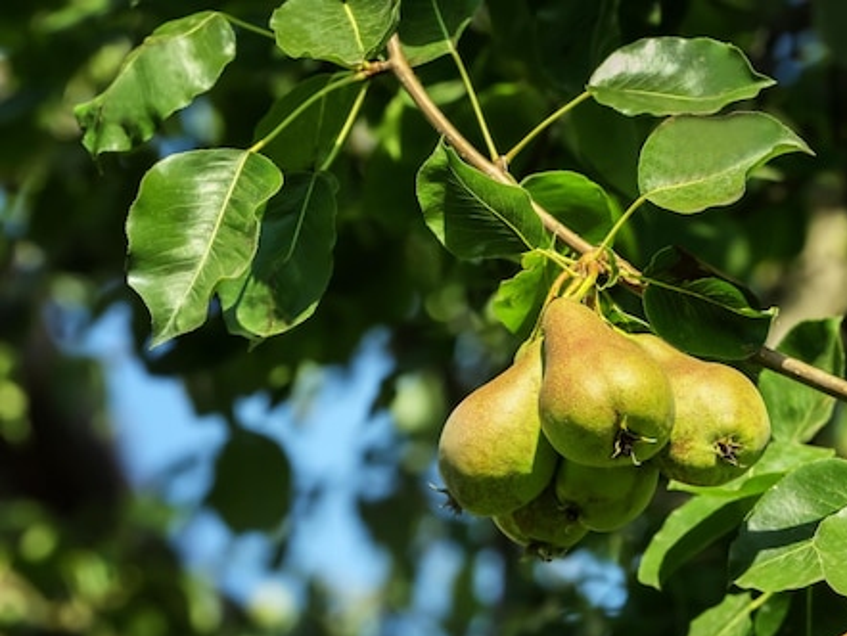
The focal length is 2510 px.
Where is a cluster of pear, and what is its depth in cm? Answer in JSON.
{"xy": [595, 431], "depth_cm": 93.0}
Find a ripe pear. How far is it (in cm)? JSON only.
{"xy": [600, 391], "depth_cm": 92.4}
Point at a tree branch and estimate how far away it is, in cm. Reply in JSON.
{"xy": [761, 357], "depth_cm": 100.4}
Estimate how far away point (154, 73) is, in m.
1.090
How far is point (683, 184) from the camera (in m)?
1.024
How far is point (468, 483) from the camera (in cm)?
96.4
